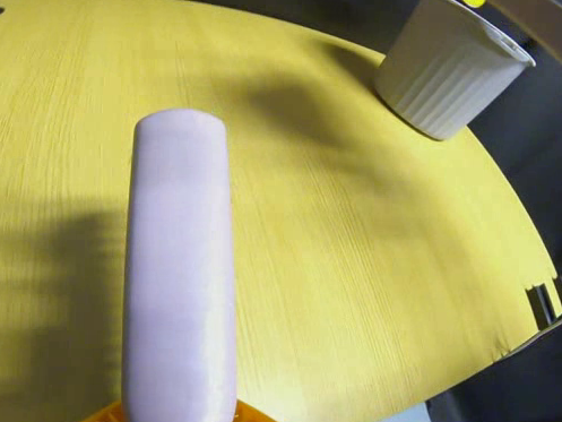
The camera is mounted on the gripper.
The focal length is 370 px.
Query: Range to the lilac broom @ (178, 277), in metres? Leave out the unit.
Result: 0.110
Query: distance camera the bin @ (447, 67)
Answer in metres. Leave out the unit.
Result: 0.452
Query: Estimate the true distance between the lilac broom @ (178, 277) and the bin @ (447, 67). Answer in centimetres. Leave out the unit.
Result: 51.7
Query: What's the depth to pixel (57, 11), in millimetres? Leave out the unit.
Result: 382
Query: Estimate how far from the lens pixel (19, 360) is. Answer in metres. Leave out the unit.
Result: 0.148
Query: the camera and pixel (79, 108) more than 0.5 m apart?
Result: No.
